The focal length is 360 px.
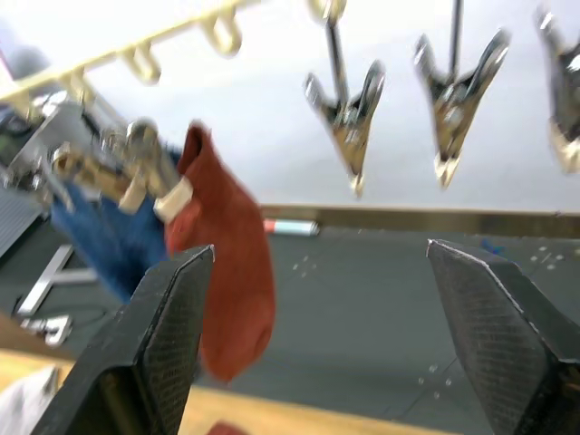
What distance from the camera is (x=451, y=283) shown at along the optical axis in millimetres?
93

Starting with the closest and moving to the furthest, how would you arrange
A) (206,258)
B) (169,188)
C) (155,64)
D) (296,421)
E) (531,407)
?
(531,407) < (206,258) < (155,64) < (169,188) < (296,421)

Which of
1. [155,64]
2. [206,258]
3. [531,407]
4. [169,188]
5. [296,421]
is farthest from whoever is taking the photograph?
[296,421]

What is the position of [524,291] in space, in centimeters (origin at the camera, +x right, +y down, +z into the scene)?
(4.6, 1.5, 6.9)

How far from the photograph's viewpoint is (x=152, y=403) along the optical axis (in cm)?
6.3

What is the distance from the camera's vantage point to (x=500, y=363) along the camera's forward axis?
71mm

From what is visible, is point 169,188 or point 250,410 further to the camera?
point 250,410

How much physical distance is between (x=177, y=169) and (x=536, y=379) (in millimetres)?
217

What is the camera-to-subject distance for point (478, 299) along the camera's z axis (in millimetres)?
79

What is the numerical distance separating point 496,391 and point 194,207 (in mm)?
195

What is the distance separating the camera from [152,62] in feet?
0.52

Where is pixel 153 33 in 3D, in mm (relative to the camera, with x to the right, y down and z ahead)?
(-56, -74, 144)

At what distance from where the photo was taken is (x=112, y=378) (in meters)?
0.06

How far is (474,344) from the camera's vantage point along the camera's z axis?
0.08m

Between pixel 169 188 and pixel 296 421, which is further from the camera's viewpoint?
pixel 296 421

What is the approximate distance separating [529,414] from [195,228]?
203 millimetres

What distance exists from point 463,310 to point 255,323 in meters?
0.26

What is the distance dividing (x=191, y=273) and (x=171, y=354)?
1.9cm

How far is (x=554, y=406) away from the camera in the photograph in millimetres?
60

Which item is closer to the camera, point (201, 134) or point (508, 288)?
point (508, 288)

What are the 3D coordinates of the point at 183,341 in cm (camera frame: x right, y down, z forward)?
(-2.3, 2.7, 7.6)

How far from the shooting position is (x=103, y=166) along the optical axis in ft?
0.60

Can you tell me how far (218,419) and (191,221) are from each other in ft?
0.58
